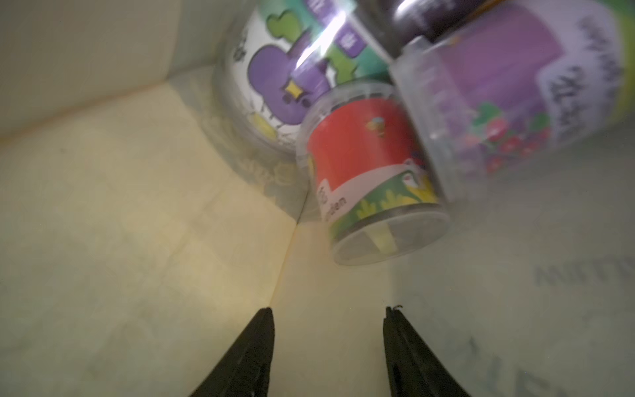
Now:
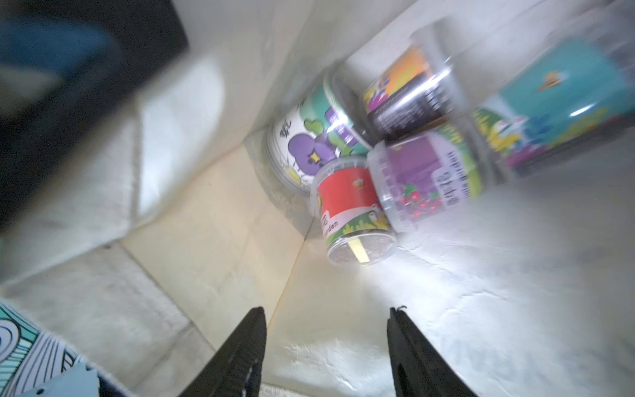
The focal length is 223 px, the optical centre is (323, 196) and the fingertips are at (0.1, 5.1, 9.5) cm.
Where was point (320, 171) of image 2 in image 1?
[309, 115]
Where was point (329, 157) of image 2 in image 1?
[319, 86]
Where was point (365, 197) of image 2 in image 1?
[391, 149]
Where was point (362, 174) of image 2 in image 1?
[382, 109]
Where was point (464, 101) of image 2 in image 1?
out of view
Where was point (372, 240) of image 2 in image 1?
[410, 223]
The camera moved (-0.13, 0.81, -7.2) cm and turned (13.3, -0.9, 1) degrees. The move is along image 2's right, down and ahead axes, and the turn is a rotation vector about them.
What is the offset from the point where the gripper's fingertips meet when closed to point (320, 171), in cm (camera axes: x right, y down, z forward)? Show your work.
Same point in image 1: (309, 115)
Lens distortion: small
Corrected for the turn = (309, 115) rotated by (-13.3, 0.9, -1) degrees = (312, 170)
Parallax in x = 312 − 320 = -8 px, too small to triangulate
Estimated depth ≈ 18.9 cm
Right of the camera ≈ -0.2 cm
Down from the camera ≈ -1.9 cm
Offset = (right, down, depth) − fingertips = (-0.2, -1.9, 18.9) − (0.1, 5.1, 9.5) = (-0.3, -7.0, 9.4) cm
If I closed now, would that point be between the fingertips? no
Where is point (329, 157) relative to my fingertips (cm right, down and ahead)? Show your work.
Same point in image 1: (319, 86)
Lens distortion: small, but non-square pixels can throw off triangulation
Estimated depth ≈ 18.4 cm
Right of the camera ≈ 0.6 cm
Down from the camera ≈ -3.0 cm
Offset = (right, down, depth) − fingertips = (0.6, -3.0, 18.4) − (0.1, 5.1, 9.5) = (0.5, -8.1, 8.9) cm
If I closed now, would that point be between the fingertips? no
